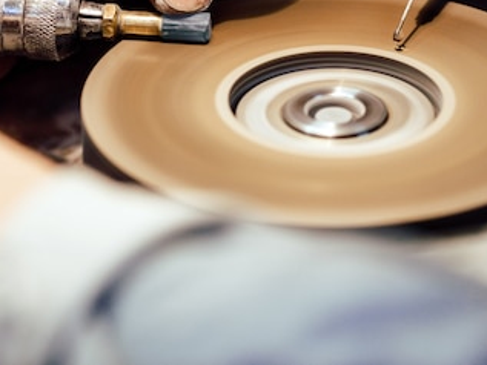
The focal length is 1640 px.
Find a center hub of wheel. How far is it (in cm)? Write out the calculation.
Position in the image: (335, 103)
Opposite edges: (229, 101), (443, 103)
Apparent size = sqrt((443 - 229)^2 + (103 - 101)^2) = 214 px
Actual size: about 6.5 cm
Depth = focal length * actual size / apparent size = 1640 * 6.5 / 214 = 49.8 cm
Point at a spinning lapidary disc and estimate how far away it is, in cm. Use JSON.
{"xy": [344, 114], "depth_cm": 49.4}
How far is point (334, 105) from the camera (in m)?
0.499
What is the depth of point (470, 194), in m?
0.424
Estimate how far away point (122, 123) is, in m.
0.465
